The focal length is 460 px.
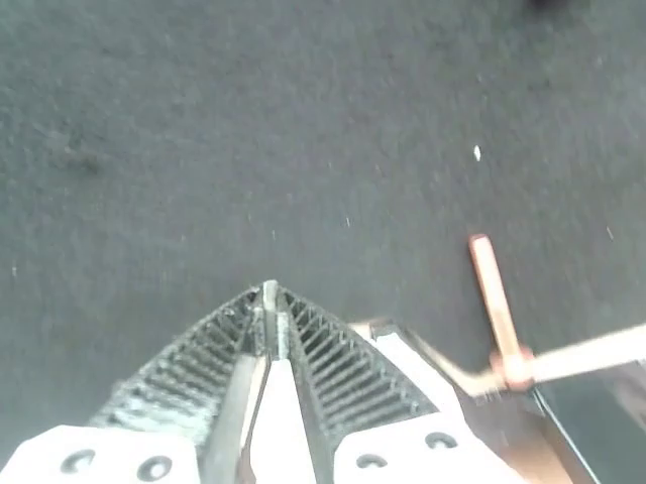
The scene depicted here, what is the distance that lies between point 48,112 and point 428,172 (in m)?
0.165

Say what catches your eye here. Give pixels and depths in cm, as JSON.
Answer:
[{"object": "copper bolt", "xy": [495, 304], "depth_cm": 22.0}]

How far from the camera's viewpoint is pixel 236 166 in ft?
0.663

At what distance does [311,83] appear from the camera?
0.627 ft

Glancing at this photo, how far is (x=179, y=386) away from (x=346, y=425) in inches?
1.33

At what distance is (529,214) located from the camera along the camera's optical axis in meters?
0.208

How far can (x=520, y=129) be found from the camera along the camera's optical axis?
0.644 feet

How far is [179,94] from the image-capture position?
19.3 cm

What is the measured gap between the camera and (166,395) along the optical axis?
8.9cm

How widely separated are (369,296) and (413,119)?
0.280 feet

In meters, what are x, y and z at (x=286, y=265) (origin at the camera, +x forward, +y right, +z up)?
(0.218, -0.013, -0.015)

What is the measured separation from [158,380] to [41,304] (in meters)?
0.170

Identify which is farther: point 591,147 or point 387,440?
point 591,147

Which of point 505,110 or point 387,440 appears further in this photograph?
point 505,110

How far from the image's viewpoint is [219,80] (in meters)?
0.191

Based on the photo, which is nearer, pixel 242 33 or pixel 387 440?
pixel 387 440

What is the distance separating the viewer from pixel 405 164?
202 mm

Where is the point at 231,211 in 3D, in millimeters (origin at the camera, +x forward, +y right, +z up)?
(209, -37, 10)
